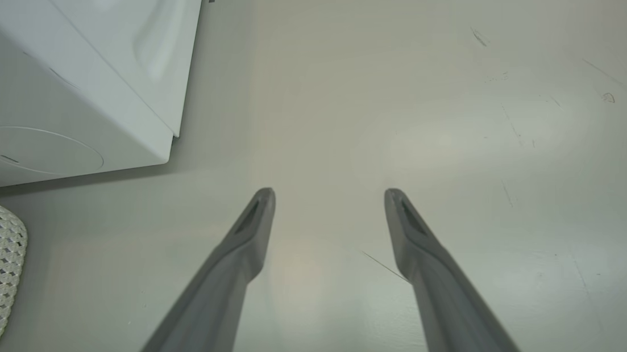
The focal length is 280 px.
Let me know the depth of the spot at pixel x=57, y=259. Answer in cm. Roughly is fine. 35 centimetres
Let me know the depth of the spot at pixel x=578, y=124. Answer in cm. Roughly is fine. 37 centimetres
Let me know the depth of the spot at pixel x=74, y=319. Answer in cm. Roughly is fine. 31 centimetres
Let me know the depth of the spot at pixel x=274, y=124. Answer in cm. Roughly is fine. 42 centimetres
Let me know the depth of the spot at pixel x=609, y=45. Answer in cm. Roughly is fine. 43 centimetres
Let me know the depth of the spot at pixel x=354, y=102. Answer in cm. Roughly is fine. 43 centimetres
